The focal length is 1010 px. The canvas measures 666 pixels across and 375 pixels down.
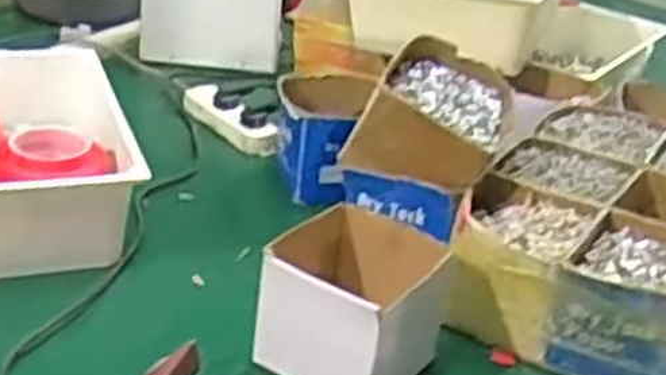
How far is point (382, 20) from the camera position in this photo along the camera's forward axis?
1.380 m

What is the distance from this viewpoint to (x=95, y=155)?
1.087 m

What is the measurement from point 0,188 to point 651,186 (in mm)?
694

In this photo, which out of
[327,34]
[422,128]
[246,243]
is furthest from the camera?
[327,34]

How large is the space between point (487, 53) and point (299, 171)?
30.9 cm

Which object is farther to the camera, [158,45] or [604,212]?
[158,45]

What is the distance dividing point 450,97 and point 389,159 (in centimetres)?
10.9

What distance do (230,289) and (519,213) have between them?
0.302 metres

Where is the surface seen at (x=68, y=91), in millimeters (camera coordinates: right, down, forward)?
(-325, -119, 1245)

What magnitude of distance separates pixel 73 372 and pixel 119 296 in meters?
0.123

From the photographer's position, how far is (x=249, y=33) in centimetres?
154.2

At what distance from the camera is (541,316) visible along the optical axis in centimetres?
94.5

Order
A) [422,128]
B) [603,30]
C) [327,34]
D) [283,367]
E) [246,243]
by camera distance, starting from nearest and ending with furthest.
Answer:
[283,367], [422,128], [246,243], [327,34], [603,30]

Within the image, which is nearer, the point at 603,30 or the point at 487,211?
the point at 487,211

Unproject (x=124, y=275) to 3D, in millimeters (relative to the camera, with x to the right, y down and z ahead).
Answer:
(-210, 89, 1023)

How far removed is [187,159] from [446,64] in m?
0.384

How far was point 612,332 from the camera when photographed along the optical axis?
2.982 feet

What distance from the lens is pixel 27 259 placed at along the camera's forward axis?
1.009 metres

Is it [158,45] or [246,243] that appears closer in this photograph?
[246,243]

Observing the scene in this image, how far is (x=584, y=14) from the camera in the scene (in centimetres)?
170.8

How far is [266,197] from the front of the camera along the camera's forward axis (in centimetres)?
123.7

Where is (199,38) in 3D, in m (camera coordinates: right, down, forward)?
(-0.207, -0.231, 1.564)

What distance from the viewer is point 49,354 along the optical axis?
89.1 cm
